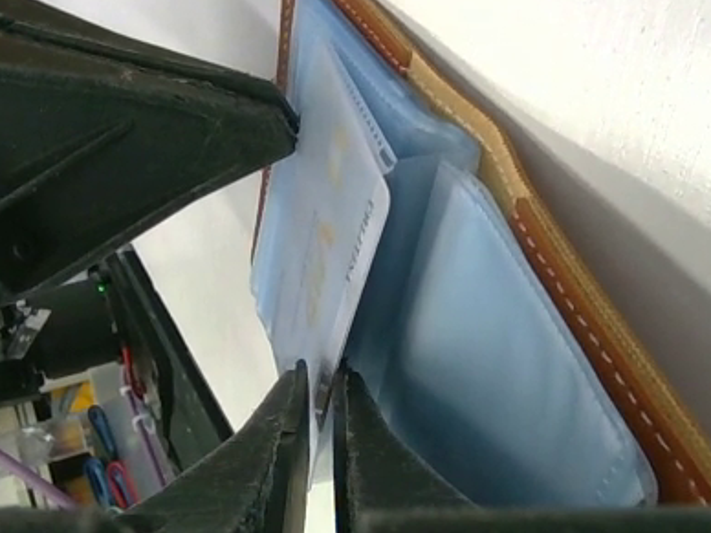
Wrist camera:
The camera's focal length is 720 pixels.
Estimate how far the grey card seen at column 332, row 237 lies from the point at column 207, row 279 in the physical scene.
A) 7 inches B) 4 inches

A)

Quick one: depth of the point at column 525, row 198?
A) 7 inches B) 4 inches

B)

Work out how far the grey card seen at column 332, row 237 is from the camera's viewpoint.
A) 3 inches B) 6 inches

B)

Depth-wise, the point at column 451, row 304 or the point at column 310, row 217: which comes first?
A) the point at column 310, row 217 B) the point at column 451, row 304

B)

depth check: the point at column 268, row 266 vs the point at column 207, row 279, which is farther
A) the point at column 268, row 266 B) the point at column 207, row 279

B)

How far away does the point at column 431, row 237 sit from the point where this was shot?
A) 5 inches B) 1 inch C) 2 inches

A)

Depth estimate for the point at column 568, row 196, please.
A) 4 inches B) 3 inches

A)

How much distance lies between the point at column 451, row 304 and the point at column 310, row 217, point to point?
A) 8 inches B) 4 inches C) 1 inch D) 2 inches

D)

